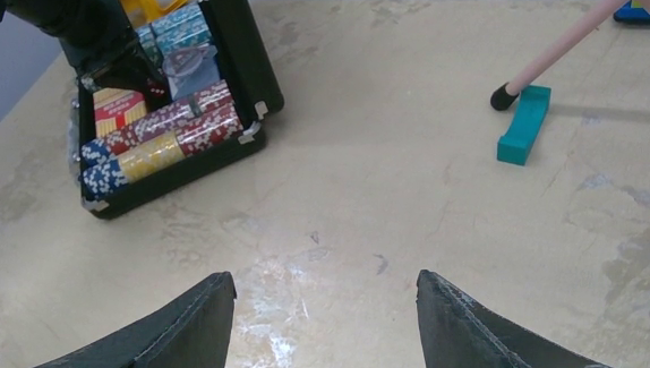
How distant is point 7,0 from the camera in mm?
428

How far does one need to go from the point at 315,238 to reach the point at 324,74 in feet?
0.74

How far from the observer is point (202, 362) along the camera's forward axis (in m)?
0.11

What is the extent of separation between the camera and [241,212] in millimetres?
496

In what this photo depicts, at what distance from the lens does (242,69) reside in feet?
1.49

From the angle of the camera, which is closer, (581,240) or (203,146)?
(581,240)

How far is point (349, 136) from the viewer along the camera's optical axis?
0.52 m

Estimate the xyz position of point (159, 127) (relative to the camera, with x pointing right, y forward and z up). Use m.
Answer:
(-0.181, 0.544, 0.061)

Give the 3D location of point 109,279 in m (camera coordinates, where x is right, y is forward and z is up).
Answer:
(-0.219, 0.491, -0.097)

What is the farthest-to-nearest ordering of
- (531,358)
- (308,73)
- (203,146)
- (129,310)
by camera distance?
1. (308,73)
2. (203,146)
3. (129,310)
4. (531,358)

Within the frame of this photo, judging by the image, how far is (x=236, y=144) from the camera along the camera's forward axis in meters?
0.52

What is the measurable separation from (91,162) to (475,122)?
0.41 metres

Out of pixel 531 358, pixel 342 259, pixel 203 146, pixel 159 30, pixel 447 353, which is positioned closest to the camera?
pixel 531 358

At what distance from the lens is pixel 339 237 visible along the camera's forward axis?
446mm

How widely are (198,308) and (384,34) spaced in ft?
1.80

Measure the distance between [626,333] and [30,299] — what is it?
0.55 m

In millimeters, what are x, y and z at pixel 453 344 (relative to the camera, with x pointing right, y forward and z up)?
(28, 105, -35)

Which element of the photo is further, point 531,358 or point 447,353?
point 447,353

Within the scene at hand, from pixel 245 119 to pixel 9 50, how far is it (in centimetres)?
50.4

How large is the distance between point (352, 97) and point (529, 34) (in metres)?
0.20

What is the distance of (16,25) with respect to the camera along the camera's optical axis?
785 mm

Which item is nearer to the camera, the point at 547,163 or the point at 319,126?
the point at 547,163

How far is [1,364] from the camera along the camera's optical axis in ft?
1.52
